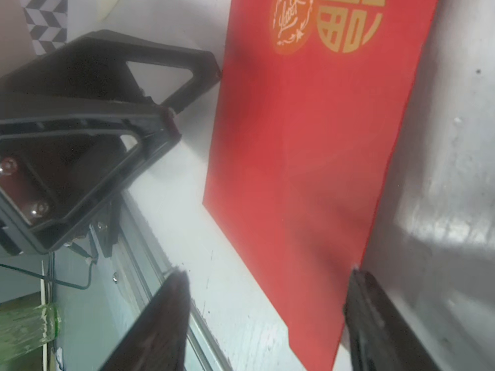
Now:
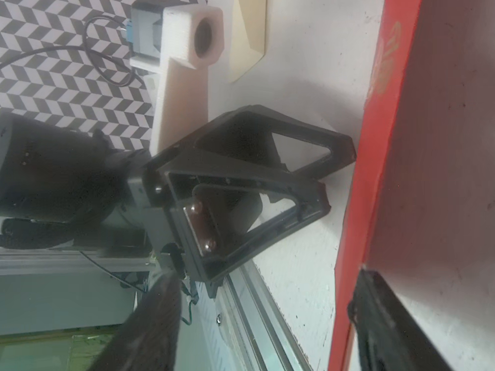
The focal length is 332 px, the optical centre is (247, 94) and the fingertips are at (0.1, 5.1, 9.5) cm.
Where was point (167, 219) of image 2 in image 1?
out of view
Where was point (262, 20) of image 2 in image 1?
out of view
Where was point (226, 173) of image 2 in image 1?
[35, 117]
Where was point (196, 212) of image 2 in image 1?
[7, 174]
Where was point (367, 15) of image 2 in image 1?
out of view
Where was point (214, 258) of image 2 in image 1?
[49, 223]
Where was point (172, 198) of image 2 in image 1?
out of view
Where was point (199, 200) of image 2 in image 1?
[7, 157]
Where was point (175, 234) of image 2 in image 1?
out of view
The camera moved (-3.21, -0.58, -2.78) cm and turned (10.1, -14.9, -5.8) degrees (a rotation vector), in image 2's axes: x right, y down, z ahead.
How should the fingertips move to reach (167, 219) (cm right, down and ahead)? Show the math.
In image 1: out of view, so can't triangulate
Depth by eye ~ 16.5 cm
Right of the camera ~ -4.0 cm
Down from the camera ~ 5.9 cm
Offset = (right, down, depth) - fingertips = (-4.0, 5.9, 16.5) - (0.1, 5.1, 9.5) = (-4.1, 0.8, 7.0) cm
Would closing now pinch that exact spot? no
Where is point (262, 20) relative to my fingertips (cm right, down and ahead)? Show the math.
In image 1: out of view, so can't triangulate
Depth by eye ~ 33.0 cm
Right of the camera ~ 1.5 cm
Down from the camera ~ -6.9 cm
Offset = (right, down, depth) - fingertips = (1.5, -6.9, 33.0) - (0.1, 5.1, 9.5) = (1.4, -12.0, 23.5) cm
Would closing now pinch that exact spot? no
